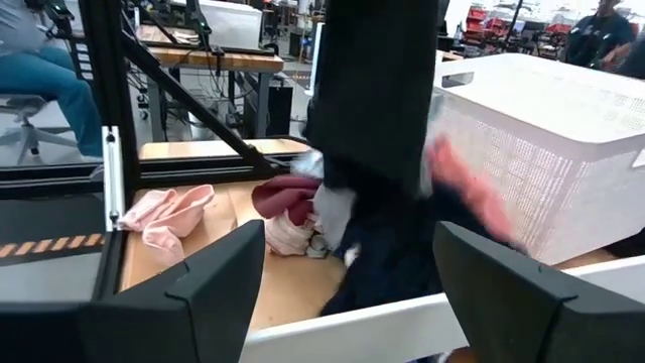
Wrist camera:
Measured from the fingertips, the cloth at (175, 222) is 35.7 cm away.
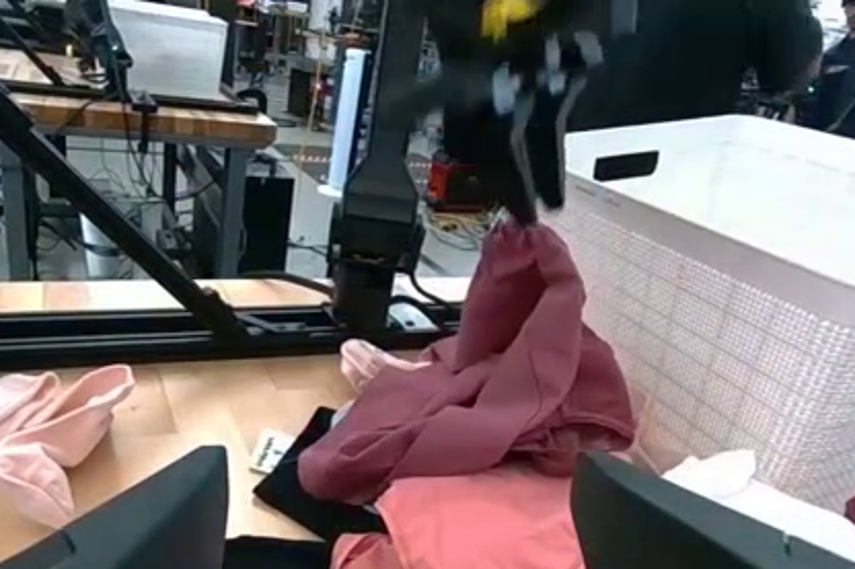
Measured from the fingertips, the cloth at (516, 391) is 30.5 cm away.
